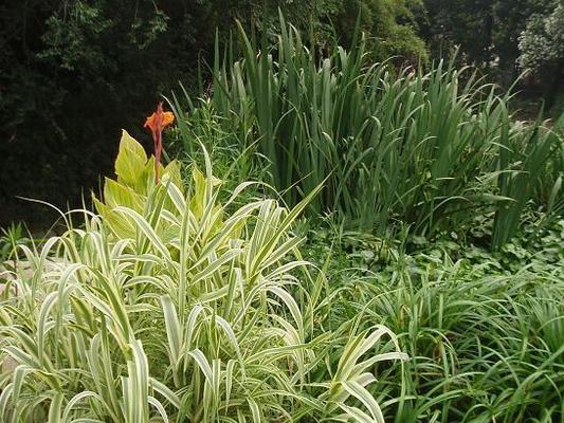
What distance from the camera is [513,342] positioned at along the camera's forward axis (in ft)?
6.24

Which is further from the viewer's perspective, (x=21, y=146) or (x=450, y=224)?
(x=21, y=146)

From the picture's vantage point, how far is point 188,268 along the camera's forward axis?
1814 millimetres

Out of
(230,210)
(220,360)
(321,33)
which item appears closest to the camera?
(220,360)

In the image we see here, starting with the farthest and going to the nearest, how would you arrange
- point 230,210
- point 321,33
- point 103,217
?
1. point 321,33
2. point 230,210
3. point 103,217

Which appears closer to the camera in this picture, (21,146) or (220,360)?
(220,360)

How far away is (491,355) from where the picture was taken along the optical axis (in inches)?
75.0

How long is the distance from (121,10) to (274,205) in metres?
5.18

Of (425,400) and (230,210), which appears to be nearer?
(425,400)

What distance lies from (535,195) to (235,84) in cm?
178

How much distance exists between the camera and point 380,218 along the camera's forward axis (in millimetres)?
2754

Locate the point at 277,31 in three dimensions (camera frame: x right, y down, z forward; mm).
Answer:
(-41, -1792, 6313)

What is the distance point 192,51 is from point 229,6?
849 mm

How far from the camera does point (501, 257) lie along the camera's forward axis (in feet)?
9.51

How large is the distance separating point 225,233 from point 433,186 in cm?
134

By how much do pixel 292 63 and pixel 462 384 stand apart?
1695 mm

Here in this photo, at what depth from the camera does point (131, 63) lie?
728 centimetres

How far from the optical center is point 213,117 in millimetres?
3188

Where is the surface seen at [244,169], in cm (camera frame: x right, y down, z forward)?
(-16, -18, 272)

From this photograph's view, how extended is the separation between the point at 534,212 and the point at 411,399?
1993 mm

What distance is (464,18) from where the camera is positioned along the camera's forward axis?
24.8 m

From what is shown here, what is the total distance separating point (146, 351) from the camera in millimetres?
1720

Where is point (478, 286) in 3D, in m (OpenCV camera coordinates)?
(0.67, 0.25, 2.13)
